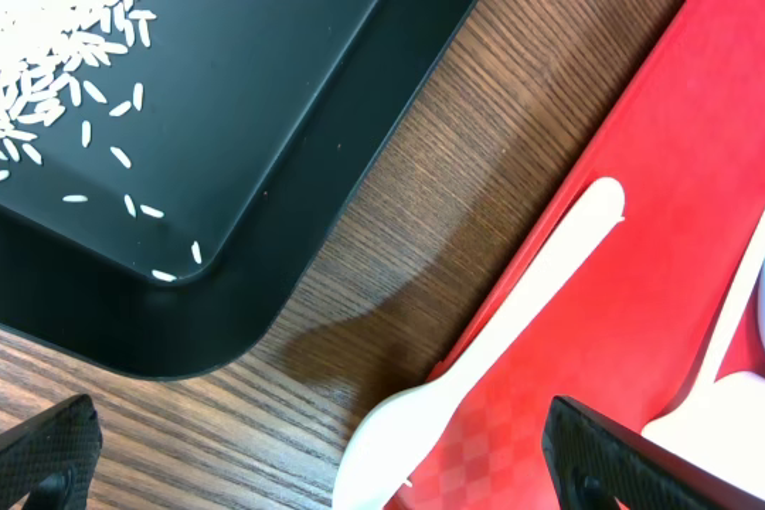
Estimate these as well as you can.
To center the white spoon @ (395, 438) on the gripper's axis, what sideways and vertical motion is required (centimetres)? It's 2.6 cm to the right and 6.1 cm down.
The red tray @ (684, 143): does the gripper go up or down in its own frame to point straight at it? To aim directly at the red tray @ (684, 143), the end effector must shift, in its own frame, up.
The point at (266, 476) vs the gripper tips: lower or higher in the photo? The point at (266, 476) is lower in the photo.
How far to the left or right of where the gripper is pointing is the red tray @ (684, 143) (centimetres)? About 15.1 cm to the right, I think.
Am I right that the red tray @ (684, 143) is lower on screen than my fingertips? No.
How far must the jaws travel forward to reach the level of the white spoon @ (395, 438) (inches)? Around 2.0 in forward.
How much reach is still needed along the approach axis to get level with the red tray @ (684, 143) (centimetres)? Estimated 12.1 cm.
